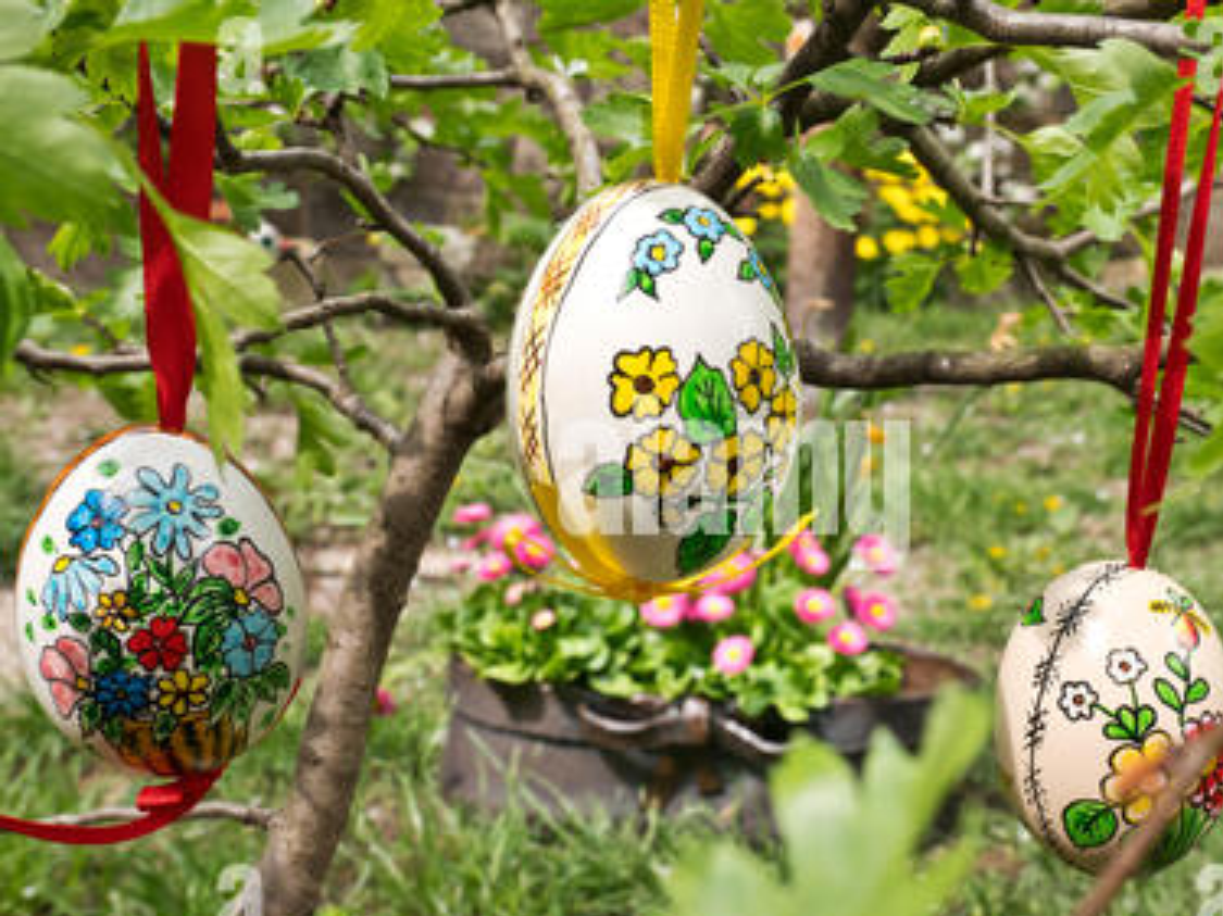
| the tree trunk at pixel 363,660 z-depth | 59.2 centimeters |
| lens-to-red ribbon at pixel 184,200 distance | 41.6 centimeters |
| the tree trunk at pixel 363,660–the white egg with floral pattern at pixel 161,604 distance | 14.7 centimeters |
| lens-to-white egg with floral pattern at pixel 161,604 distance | 44.8 centimeters |
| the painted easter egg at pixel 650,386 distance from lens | 43.8 centimeters |
